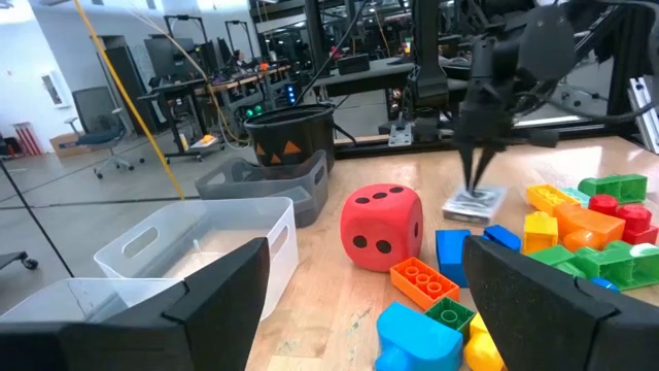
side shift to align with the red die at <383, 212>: Right 4.3 centimeters
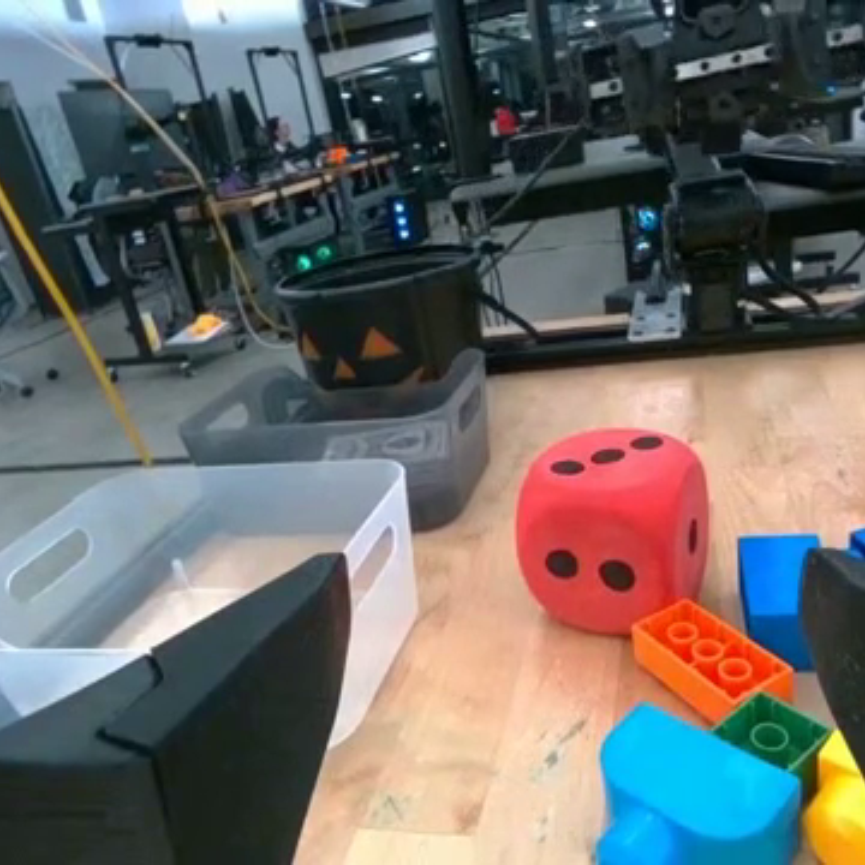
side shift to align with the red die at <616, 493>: Right 4.3 centimeters
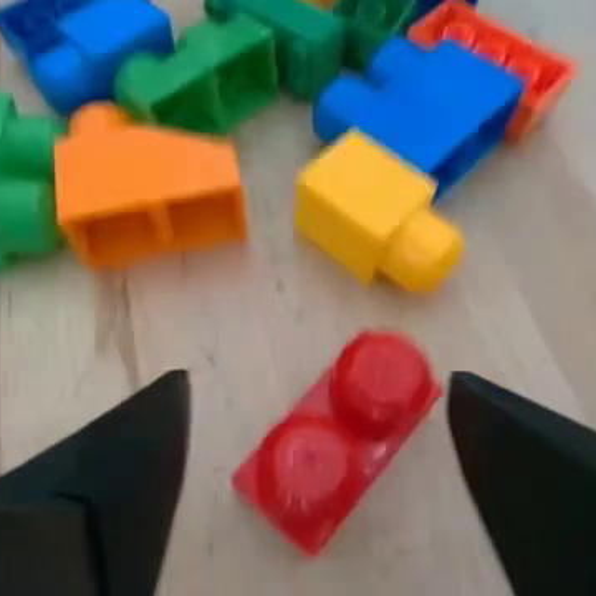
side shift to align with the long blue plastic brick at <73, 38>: Left 9.0 centimeters
